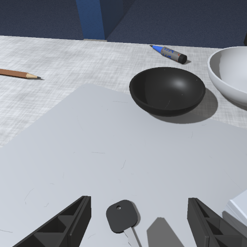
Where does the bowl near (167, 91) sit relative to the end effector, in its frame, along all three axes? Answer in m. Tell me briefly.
Looks like 0.040 metres to the right, 0.075 metres up and 0.199 metres forward.
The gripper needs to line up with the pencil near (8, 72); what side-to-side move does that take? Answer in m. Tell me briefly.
That's 0.227 metres to the left.
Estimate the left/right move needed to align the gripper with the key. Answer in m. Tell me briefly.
Looks like 0.015 metres to the left.
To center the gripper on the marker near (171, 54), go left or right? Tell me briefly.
Easy: right.
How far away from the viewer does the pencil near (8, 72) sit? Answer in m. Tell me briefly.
Depth: 0.347 metres.
